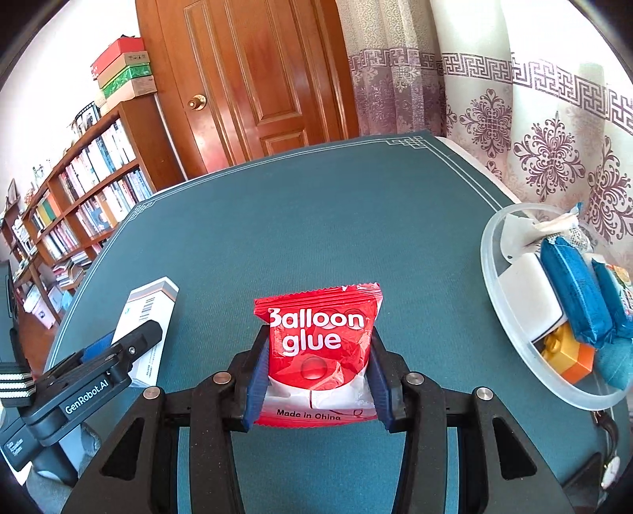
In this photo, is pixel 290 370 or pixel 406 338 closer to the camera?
pixel 290 370

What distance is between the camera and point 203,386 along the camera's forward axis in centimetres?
6.9

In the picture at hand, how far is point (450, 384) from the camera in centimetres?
13.4

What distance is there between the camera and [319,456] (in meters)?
0.12

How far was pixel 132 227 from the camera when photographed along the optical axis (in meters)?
0.43

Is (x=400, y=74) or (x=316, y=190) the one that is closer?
(x=316, y=190)

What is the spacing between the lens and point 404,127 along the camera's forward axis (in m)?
0.47

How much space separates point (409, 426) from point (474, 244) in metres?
0.22

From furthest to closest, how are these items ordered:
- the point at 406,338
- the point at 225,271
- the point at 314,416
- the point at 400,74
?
the point at 400,74 > the point at 225,271 > the point at 406,338 > the point at 314,416

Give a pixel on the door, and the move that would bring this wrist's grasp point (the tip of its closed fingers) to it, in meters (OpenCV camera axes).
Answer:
[253,79], offset (-0.252, -0.773, 0.592)

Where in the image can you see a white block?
[529, 301]

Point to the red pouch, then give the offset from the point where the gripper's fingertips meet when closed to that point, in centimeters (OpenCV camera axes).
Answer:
[323, 348], offset (0.1, -0.2, -2.8)

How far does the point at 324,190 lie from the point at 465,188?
0.676 feet

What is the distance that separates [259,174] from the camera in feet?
1.41

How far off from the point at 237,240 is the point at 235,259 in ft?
0.11

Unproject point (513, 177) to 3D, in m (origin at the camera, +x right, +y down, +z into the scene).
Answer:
(0.289, -0.132, 0.252)

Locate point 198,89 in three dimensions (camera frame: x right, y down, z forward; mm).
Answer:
(-491, -734, 716)

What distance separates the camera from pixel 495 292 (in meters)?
0.14

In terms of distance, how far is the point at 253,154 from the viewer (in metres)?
0.94

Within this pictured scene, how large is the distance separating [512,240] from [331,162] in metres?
0.33
